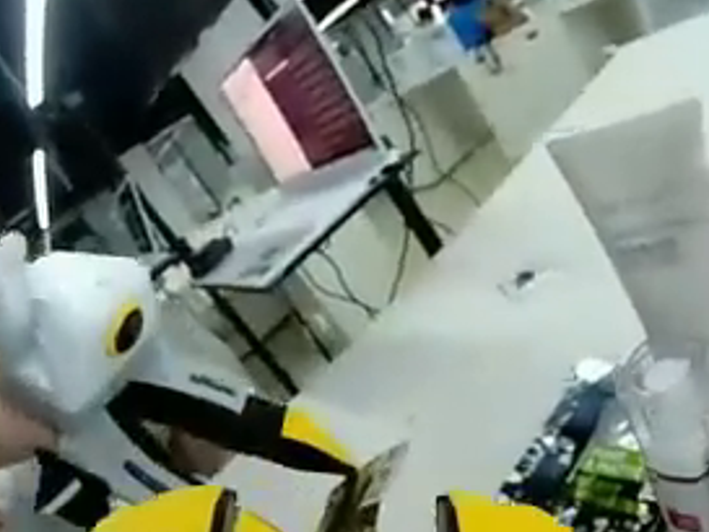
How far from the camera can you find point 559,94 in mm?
2576

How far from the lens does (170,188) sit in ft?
16.26

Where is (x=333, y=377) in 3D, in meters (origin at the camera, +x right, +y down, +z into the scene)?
(-0.022, 0.122, 0.590)

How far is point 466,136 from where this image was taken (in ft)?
12.07

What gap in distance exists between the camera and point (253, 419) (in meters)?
0.27

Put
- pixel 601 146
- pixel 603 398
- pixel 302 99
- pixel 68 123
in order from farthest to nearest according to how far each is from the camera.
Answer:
1. pixel 68 123
2. pixel 302 99
3. pixel 603 398
4. pixel 601 146

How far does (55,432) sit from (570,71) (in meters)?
2.75

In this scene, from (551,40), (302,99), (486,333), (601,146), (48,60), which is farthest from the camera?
(48,60)

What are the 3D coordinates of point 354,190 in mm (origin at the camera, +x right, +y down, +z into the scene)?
(1, -98, 706)

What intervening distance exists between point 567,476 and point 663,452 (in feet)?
0.46

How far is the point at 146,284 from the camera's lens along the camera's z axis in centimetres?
23.2

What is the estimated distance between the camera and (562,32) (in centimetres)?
236.2

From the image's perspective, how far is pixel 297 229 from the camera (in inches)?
28.39

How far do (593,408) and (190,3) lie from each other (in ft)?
2.26

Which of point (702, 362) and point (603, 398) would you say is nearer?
point (702, 362)

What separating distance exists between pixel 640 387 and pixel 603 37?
259.2 cm

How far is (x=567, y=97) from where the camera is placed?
8.392ft

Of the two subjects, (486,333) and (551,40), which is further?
(551,40)

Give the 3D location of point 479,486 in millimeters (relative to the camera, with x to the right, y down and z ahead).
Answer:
(80, 141, 323)

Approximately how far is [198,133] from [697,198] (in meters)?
5.07

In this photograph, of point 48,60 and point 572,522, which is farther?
point 48,60

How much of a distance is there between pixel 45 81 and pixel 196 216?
202.7cm

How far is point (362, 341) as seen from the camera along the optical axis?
24.66 inches
